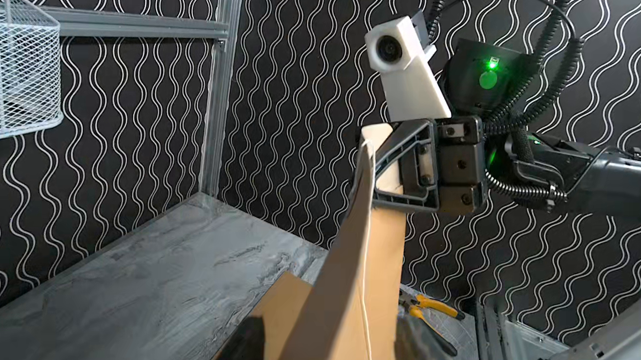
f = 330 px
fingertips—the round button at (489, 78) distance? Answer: 23.6 cm
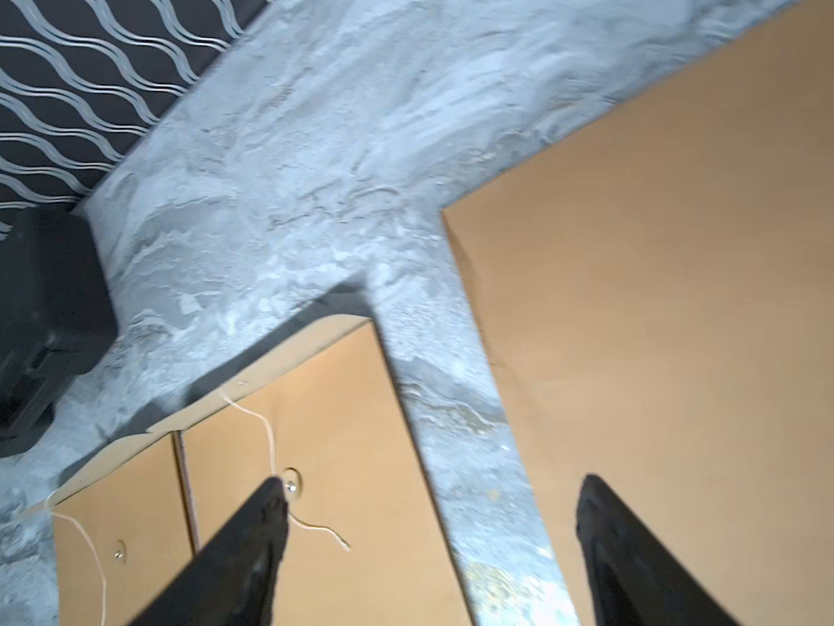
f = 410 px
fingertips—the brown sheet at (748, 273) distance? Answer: 20.7 cm
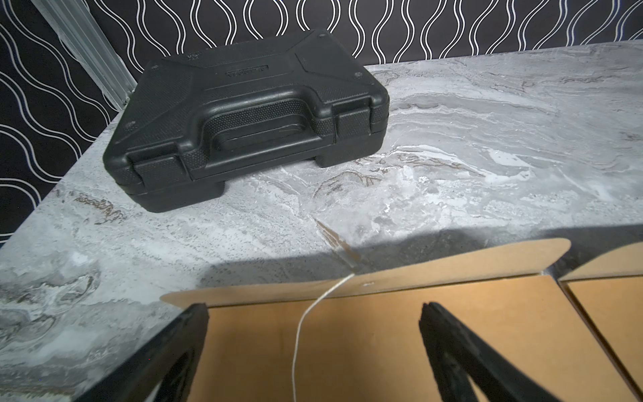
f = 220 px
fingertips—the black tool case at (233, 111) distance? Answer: 16.7 cm
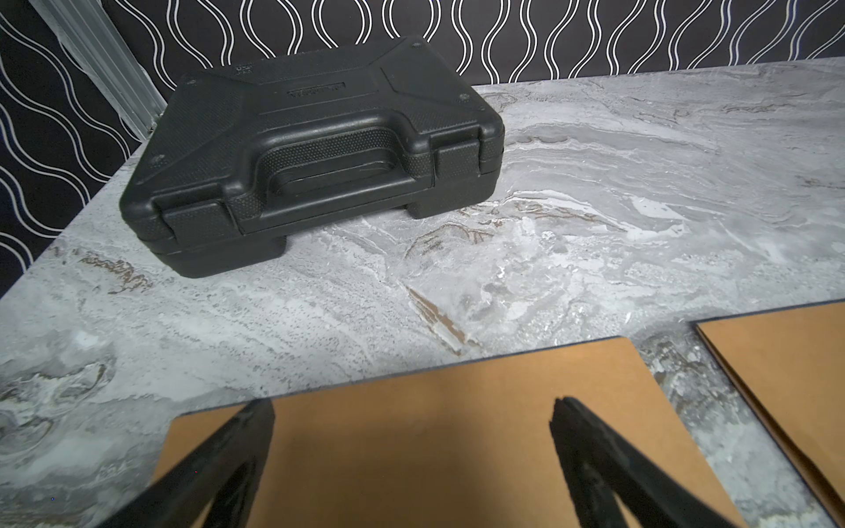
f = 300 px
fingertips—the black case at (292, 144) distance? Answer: 16.6 cm
